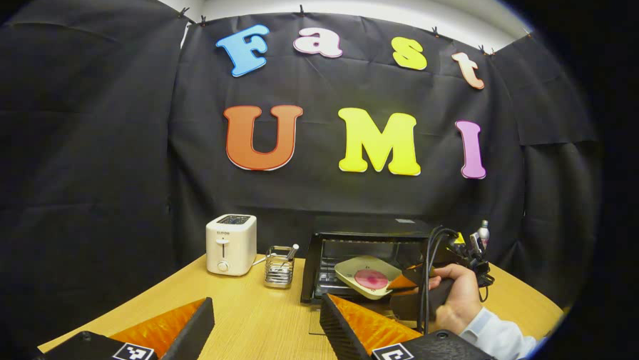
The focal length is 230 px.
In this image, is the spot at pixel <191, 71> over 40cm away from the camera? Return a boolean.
True
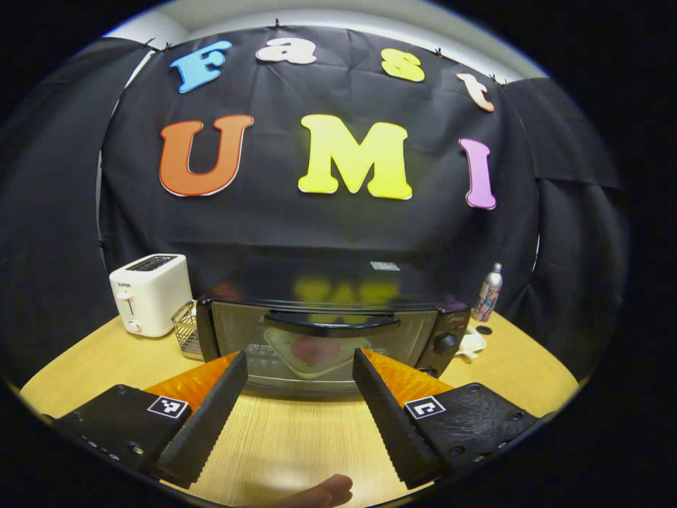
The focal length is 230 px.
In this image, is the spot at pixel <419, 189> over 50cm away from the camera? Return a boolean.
True
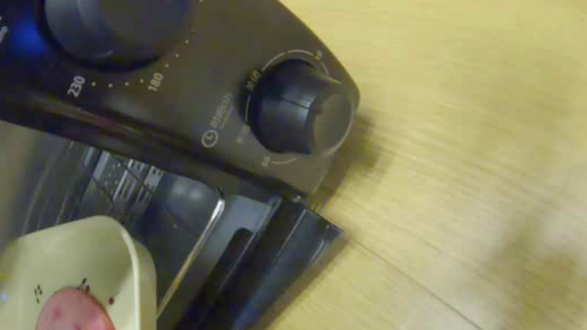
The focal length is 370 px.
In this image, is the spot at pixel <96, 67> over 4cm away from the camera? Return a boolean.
True
